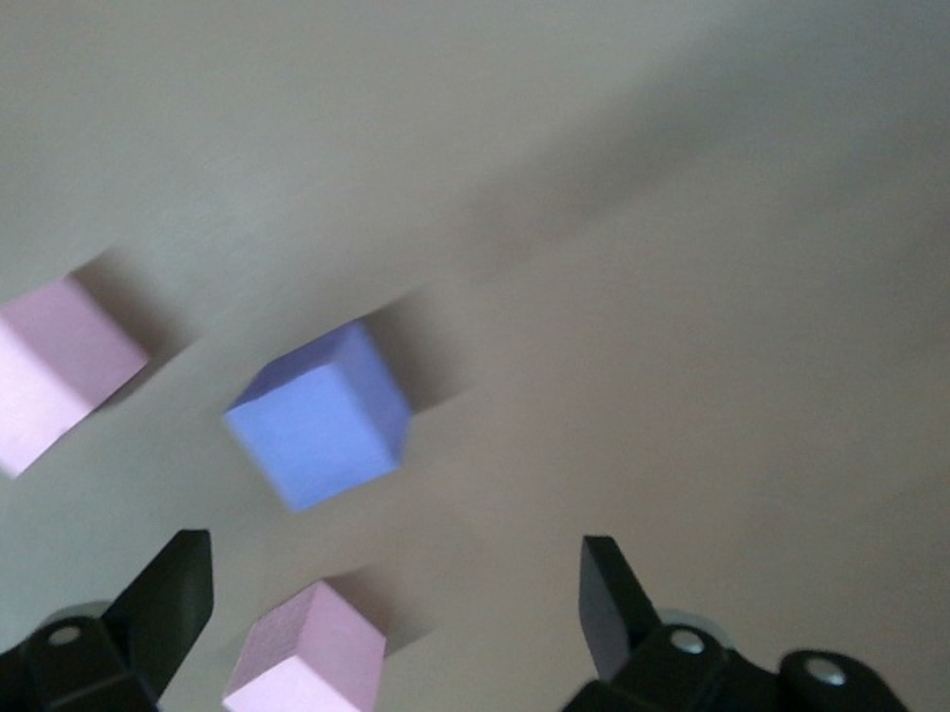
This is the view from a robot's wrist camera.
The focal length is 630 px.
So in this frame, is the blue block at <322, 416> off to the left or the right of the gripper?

Left.

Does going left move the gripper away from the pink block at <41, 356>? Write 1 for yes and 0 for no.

0

